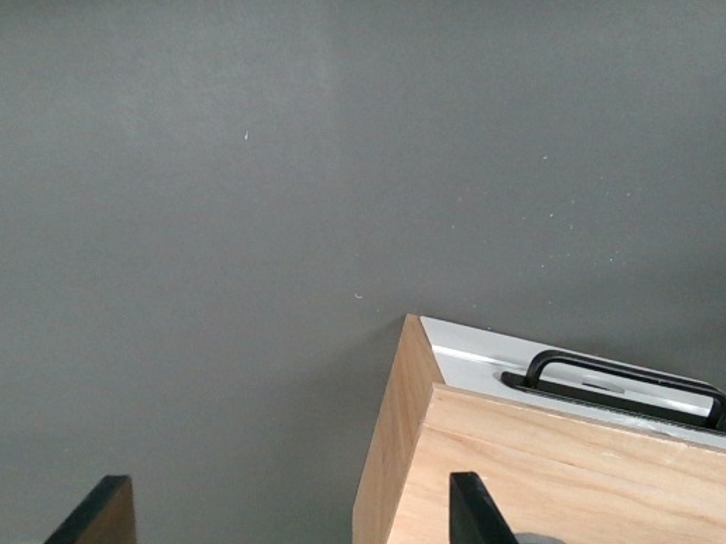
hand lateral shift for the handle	right 33 cm
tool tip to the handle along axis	28 cm
